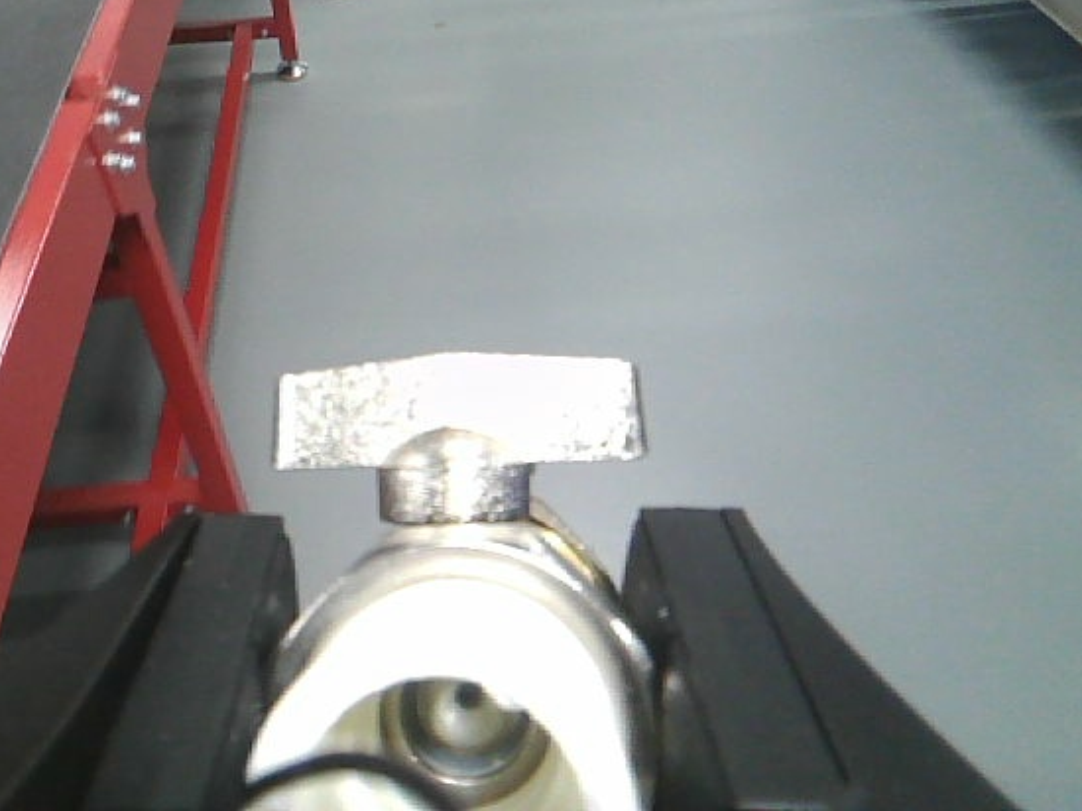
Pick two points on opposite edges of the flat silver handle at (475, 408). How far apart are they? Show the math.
Physical size ≈ 6.6 cm
Endpoints: (278, 413), (640, 404)
Size in pixels = √((640 - 278)² + (413 - 404)²) = 362 px
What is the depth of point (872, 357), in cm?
156.3
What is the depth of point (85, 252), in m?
0.690
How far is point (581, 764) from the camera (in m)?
0.098
